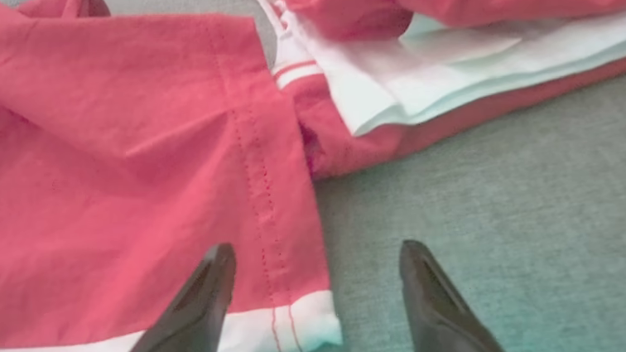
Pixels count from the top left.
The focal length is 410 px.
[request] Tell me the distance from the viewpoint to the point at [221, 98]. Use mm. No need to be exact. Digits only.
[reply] 146
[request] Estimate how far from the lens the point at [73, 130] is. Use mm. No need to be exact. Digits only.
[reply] 140
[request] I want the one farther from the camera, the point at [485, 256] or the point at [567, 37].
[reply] point at [567, 37]
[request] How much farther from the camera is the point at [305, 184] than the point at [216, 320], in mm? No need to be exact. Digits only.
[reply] 38
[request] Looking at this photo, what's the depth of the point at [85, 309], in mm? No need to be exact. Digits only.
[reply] 122
